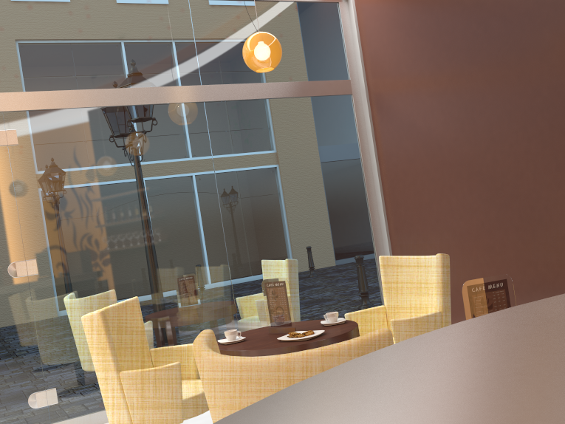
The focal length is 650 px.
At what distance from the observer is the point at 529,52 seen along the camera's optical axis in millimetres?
4640

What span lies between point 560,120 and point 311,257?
2.49m

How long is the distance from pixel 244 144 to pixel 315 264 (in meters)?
1.29

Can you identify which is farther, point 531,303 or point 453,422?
point 531,303

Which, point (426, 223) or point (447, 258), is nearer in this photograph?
point (447, 258)

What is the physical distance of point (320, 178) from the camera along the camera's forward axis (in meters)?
6.18

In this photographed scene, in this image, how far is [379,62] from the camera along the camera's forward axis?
6194 millimetres

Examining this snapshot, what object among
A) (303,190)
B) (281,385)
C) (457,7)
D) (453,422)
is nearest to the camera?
(453,422)

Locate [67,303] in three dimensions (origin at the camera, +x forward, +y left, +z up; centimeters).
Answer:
(504, 167, -71)

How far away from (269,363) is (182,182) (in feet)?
13.3

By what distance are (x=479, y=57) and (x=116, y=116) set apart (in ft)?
9.52

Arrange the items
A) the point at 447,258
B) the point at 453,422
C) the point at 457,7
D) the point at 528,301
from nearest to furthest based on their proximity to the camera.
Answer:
1. the point at 453,422
2. the point at 447,258
3. the point at 528,301
4. the point at 457,7

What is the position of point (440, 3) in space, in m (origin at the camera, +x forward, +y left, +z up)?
(5.40, -1.28, 1.69)

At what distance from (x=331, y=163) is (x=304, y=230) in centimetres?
71

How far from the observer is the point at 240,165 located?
5.82m

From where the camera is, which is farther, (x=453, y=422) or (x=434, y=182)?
(x=434, y=182)

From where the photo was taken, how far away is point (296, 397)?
76cm

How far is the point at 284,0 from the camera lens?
20.2 feet

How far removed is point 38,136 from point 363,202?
3.02m

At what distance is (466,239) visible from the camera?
214 inches

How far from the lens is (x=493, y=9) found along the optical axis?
16.1 feet

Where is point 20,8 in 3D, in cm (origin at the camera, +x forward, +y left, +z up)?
(509, 203, 157)

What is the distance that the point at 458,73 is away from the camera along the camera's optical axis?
17.4 feet
